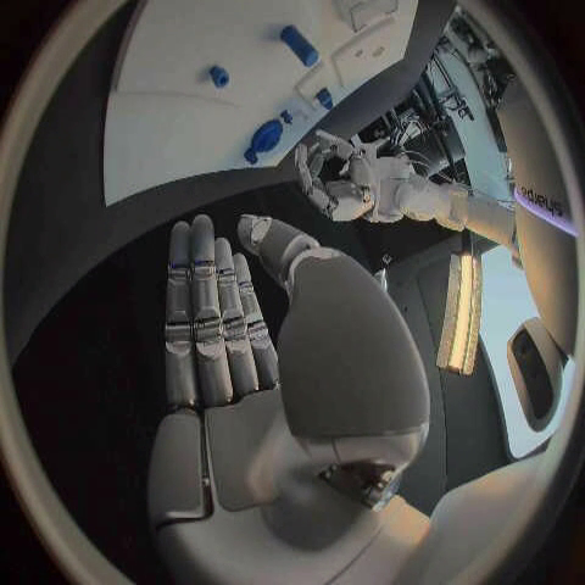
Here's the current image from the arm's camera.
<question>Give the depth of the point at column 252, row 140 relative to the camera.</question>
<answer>9.0in.</answer>
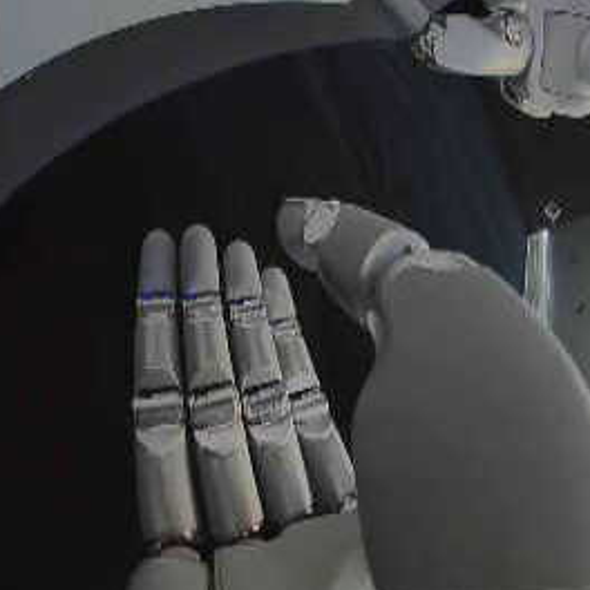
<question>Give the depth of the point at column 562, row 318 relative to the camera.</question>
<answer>66.2in.</answer>
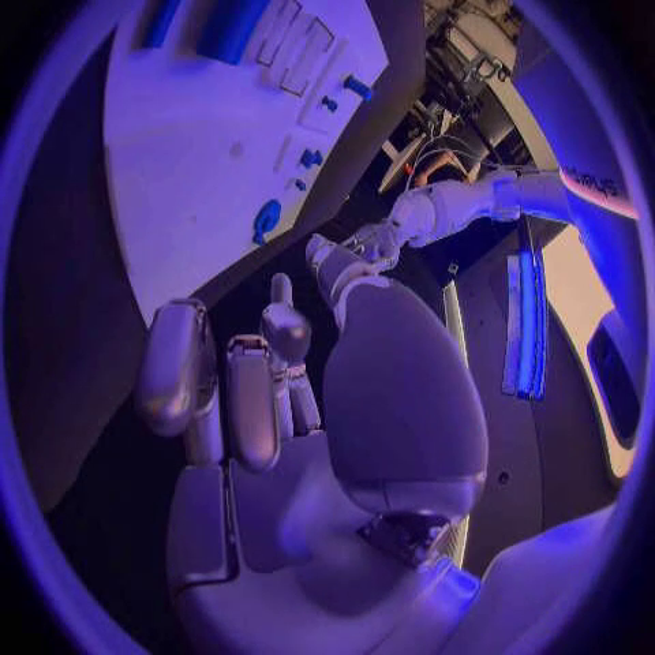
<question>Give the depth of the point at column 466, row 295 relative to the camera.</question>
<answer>85.2in.</answer>
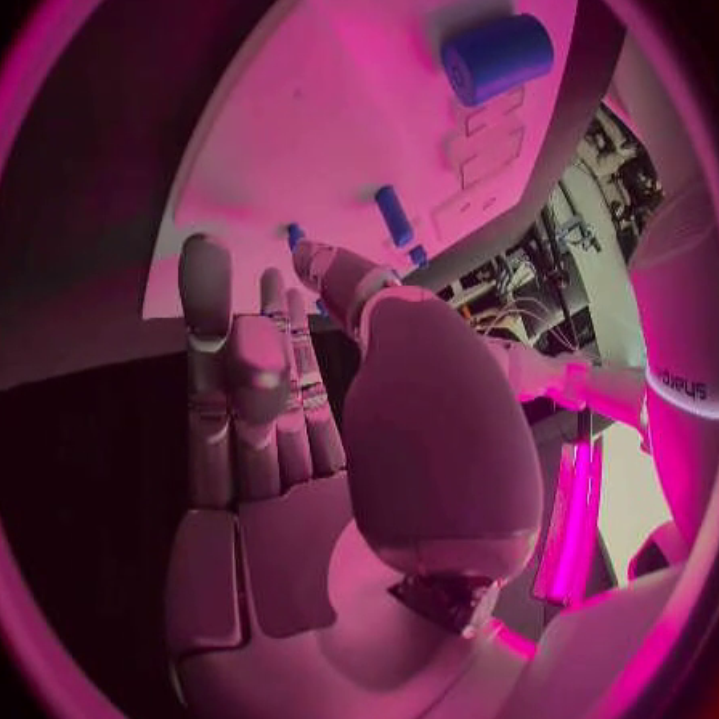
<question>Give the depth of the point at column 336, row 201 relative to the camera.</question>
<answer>5.8in.</answer>
